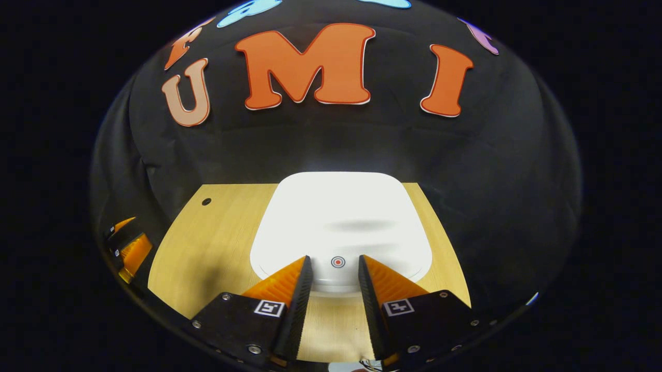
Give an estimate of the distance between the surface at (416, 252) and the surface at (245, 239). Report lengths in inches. 20.7 in
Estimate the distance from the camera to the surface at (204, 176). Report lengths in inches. 26.7 in
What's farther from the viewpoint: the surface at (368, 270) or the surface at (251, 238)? The surface at (251, 238)
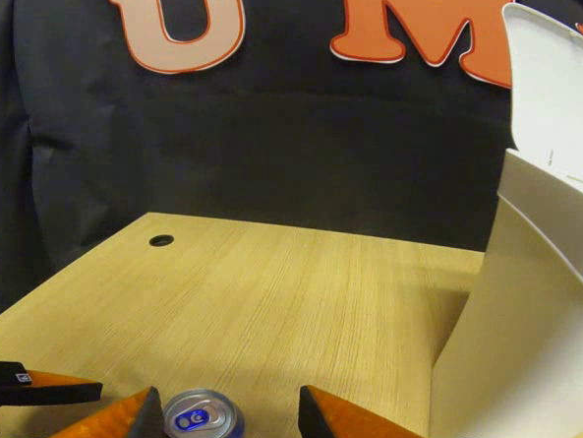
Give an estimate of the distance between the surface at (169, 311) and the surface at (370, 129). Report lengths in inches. 18.9 in
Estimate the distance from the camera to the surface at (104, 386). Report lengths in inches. 10.7 in
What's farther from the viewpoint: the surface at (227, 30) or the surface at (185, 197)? The surface at (185, 197)
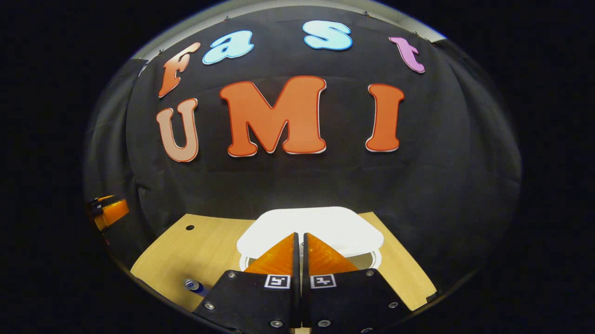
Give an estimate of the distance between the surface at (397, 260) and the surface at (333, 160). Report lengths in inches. 19.4 in
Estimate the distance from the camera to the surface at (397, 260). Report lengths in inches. 13.5 in
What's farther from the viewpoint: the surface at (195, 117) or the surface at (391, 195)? The surface at (391, 195)
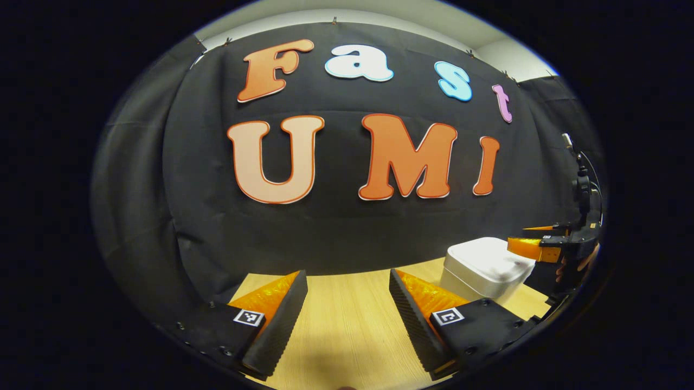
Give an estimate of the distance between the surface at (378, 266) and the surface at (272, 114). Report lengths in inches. 28.9 in
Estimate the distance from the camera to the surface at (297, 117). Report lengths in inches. 17.4 in
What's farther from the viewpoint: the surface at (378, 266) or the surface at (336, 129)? The surface at (378, 266)
